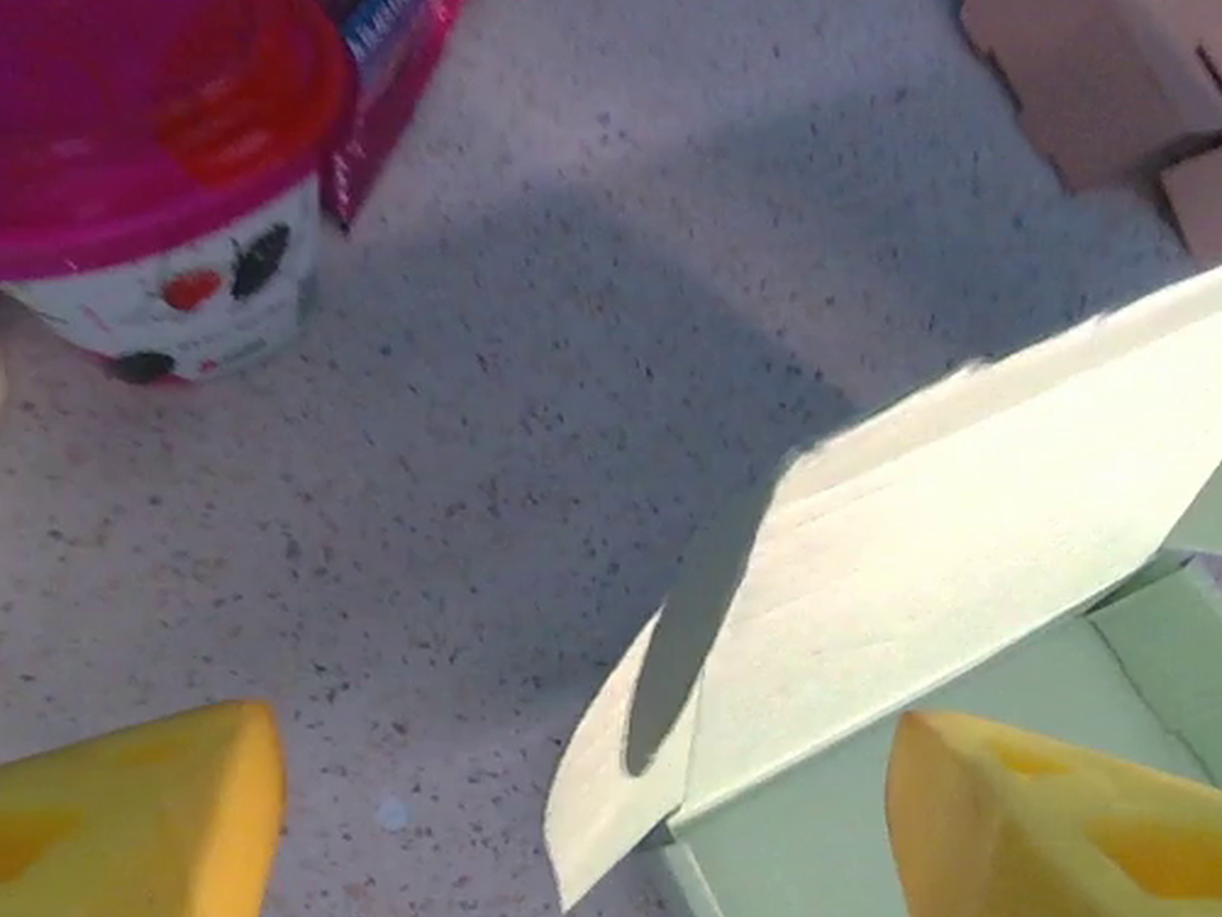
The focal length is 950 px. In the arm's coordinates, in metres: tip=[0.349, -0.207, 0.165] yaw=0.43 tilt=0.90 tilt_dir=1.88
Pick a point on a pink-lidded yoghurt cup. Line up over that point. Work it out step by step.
Pink-lidded yoghurt cup: at (86, 108)
Spot straight below the gripper: (498, 801)
Error right in the picture ≈ -0.083 m
Error up in the picture ≈ 0.110 m
Picture right, in the arm's axes = (cos(yaw), sin(yaw)) = (cos(0.43), sin(0.43)) = (0.909, 0.417)
Picture up, in the arm's axes = (-sin(yaw), cos(yaw)) = (-0.417, 0.909)
Move = error right · picture right + error up · picture up = -0.083 · (0.909, 0.417) + 0.110 · (-0.417, 0.909) = (-0.121, 0.065) m
Goal = tip + move = (0.349, -0.207) + (-0.121, 0.065) = (0.228, -0.142) m
Distance to move = √((-0.121)² + 0.065²) = 0.137 m
Lined up before the move (within 0.02 m)? 0.137 ≥ 0.02, so no
